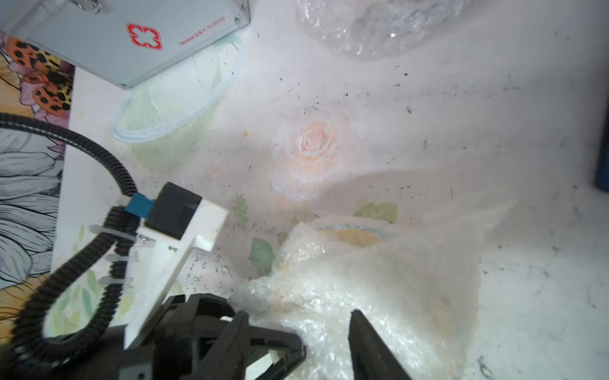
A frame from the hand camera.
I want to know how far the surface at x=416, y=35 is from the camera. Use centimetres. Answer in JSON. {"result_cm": 18.1}
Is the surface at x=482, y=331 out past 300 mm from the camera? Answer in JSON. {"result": false}
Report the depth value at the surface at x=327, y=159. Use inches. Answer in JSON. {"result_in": 8.1}
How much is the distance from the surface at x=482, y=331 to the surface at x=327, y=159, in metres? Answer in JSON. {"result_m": 0.169}
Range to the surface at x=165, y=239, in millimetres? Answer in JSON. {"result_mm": 133}
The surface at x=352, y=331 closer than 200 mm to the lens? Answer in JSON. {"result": true}
